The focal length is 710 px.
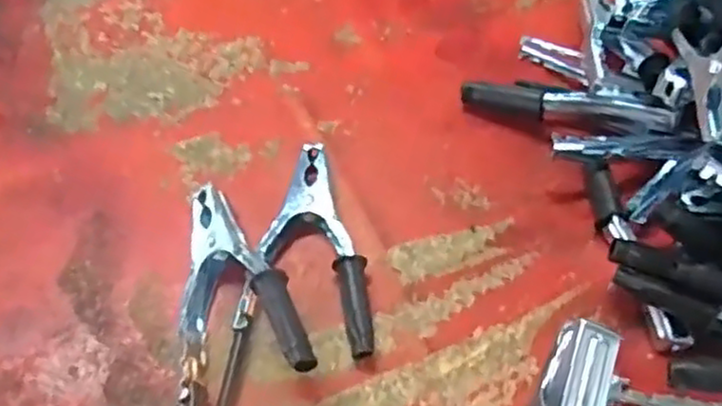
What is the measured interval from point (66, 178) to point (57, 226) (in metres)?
0.04

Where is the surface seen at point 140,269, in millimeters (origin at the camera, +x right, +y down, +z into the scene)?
(-142, 43, 459)

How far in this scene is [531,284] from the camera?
1.522 feet

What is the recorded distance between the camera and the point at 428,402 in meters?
0.42

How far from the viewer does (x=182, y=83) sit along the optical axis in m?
0.54

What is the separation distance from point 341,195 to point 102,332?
6.95 inches

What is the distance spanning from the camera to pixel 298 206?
46.5 cm

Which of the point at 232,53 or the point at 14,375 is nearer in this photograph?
the point at 14,375

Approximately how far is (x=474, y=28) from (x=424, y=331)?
0.890 ft

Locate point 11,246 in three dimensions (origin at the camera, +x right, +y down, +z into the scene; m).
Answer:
(-0.226, 0.028, 0.462)

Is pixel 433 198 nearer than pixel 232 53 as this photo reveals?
Yes

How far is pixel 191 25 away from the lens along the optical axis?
56.8cm

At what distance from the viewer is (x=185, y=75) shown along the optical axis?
1.779ft

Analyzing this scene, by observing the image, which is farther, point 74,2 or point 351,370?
point 74,2

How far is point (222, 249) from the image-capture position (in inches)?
17.23

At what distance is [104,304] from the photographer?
1.460 ft

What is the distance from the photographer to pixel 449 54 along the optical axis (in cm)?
56.9

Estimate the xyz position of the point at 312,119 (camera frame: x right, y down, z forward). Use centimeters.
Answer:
(-3.6, -6.2, 52.9)

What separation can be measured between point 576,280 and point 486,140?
12.2cm

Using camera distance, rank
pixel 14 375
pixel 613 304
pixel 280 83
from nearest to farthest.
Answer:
pixel 14 375 < pixel 613 304 < pixel 280 83

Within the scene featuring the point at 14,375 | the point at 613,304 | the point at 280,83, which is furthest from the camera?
the point at 280,83

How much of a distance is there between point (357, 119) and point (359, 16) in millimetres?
107

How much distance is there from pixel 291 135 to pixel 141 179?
0.360 feet
